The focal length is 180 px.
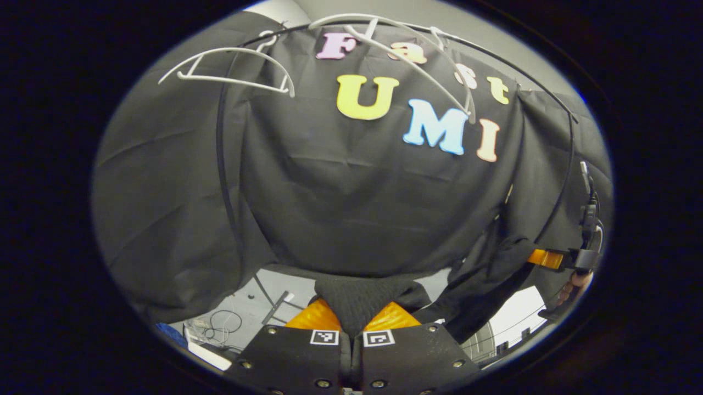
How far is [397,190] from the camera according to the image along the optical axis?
2.745 ft

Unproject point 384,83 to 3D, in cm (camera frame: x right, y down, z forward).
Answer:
(17.7, -72.0, 73.2)

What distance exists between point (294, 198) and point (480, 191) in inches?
42.04

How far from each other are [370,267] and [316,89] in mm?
1288

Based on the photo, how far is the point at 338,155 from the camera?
83.4cm

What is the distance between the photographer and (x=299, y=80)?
755mm

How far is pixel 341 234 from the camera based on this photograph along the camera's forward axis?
0.986 m

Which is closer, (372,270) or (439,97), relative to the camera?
(439,97)

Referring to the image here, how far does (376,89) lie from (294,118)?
0.476 meters

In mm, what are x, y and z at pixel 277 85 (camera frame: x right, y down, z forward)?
(-403, -708, 691)

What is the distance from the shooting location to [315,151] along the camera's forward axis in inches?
32.67

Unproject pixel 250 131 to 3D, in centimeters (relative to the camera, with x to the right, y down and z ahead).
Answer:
(-56.0, -43.5, 78.1)

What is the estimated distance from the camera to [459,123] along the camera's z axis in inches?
29.42

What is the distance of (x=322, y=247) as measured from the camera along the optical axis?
1.049 meters

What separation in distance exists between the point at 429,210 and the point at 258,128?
1.055 m

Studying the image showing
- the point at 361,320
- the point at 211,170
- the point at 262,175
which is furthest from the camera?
the point at 262,175

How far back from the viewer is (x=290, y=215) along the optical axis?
0.962 metres

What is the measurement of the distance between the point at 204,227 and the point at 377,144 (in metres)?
0.979

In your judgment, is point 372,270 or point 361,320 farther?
point 372,270

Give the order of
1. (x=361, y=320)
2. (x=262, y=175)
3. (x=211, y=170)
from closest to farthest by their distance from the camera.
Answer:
1. (x=361, y=320)
2. (x=211, y=170)
3. (x=262, y=175)

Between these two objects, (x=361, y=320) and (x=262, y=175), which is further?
(x=262, y=175)

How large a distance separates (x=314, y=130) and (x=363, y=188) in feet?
1.358

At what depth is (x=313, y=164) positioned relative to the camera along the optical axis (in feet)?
2.775
